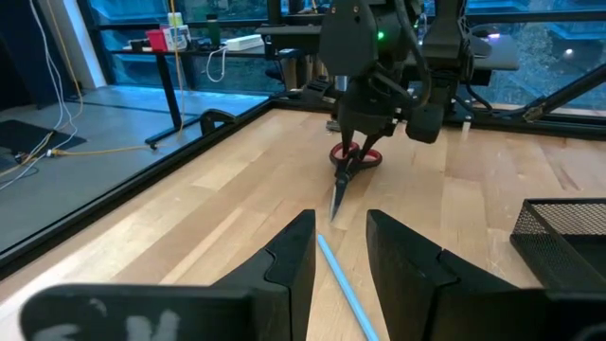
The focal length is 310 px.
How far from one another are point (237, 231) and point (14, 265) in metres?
0.208

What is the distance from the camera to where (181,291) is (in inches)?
1.41

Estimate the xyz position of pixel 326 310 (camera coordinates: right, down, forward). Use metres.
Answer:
(0.017, 0.109, 0.245)

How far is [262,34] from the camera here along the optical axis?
1038 millimetres

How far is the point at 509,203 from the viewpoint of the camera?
36.6 centimetres

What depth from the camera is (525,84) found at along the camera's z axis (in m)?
2.519

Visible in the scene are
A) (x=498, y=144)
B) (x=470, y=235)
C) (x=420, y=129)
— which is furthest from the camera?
(x=498, y=144)

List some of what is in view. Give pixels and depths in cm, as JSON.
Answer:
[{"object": "scissors", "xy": [346, 180], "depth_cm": 40.4}]

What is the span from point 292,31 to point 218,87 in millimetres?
3101

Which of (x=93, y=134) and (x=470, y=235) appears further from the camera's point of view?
(x=93, y=134)

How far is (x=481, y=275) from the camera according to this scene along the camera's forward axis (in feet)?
0.203

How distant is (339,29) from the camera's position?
292mm

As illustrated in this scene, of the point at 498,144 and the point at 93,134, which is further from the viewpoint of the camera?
the point at 93,134

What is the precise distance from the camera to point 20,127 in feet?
10.427

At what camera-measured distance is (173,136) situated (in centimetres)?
287.6

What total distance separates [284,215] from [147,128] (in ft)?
10.546

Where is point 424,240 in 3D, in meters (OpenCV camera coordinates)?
(0.031, 0.017, 0.080)

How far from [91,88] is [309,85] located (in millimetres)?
5295
